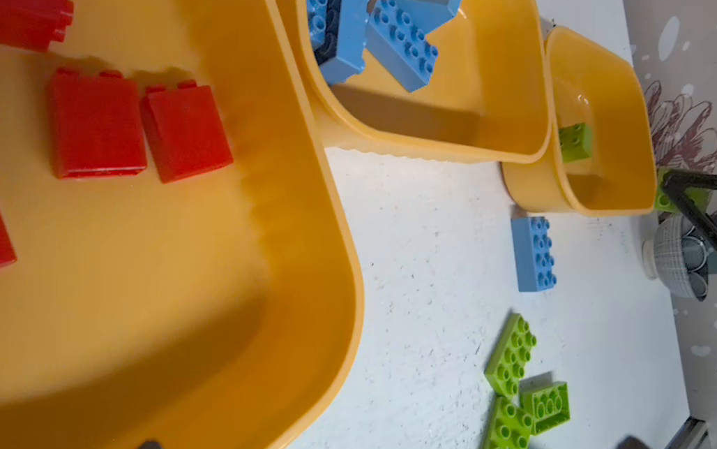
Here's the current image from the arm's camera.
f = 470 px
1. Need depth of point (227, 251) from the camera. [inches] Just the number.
9.9
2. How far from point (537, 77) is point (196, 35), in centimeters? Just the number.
26.8
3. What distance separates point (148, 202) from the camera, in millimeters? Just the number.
229
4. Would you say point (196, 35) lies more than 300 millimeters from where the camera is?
No
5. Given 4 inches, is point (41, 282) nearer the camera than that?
No
